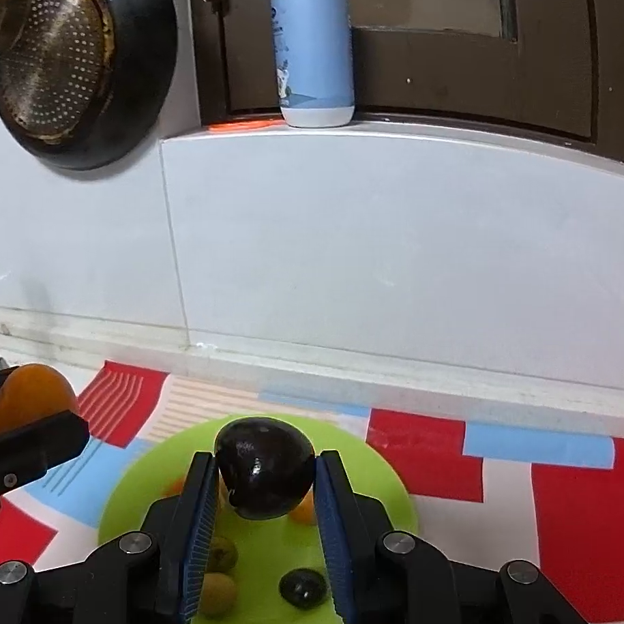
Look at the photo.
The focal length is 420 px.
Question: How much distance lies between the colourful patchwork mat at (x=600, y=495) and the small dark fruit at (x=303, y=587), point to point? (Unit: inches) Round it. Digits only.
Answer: 10

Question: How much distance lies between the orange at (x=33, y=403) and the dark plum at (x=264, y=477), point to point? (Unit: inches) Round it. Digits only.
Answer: 4

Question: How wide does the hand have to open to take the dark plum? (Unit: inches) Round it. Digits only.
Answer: 1

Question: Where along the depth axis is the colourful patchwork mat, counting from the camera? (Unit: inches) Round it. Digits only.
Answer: 10

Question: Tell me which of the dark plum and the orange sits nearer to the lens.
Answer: dark plum

